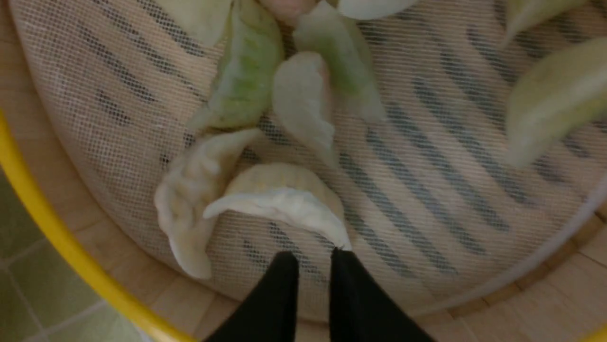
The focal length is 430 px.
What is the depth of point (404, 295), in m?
0.170
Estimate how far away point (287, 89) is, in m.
0.145
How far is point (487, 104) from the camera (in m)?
0.160
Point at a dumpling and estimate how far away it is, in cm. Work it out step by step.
Pixel: (195, 181)
Endpoints: (175, 256), (218, 135)
Apparent span = √((218 - 175)² + (256 - 135)²) = 128 px
Actual span ≈ 4.4 cm
Depth = focal length × actual span / apparent span = 430 × 4.4 / 128 = 14.8 cm
